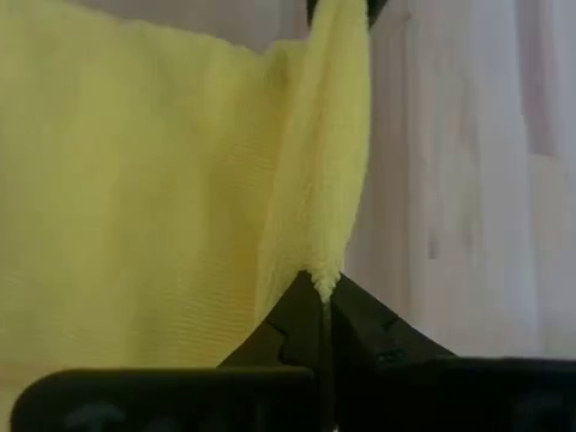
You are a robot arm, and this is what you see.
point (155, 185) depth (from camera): 14.1 cm.
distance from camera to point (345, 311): 7.9 cm.
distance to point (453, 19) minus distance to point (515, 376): 21.0 cm.
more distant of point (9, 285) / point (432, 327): Point (432, 327).
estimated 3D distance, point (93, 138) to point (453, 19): 22.5 cm.
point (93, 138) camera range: 13.6 cm.
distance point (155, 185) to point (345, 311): 9.2 cm.
